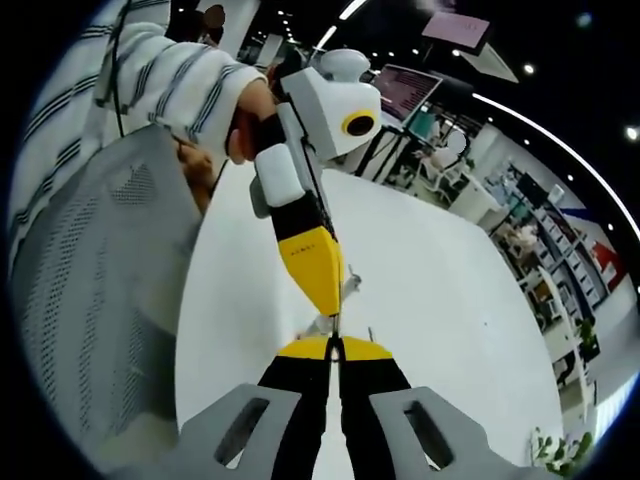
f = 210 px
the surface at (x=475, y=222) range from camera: 2.97 meters
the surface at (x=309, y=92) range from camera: 0.11 meters
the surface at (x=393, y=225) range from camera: 0.49 meters
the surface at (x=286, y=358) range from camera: 0.08 meters
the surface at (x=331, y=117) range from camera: 0.13 meters
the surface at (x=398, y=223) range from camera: 0.51 meters
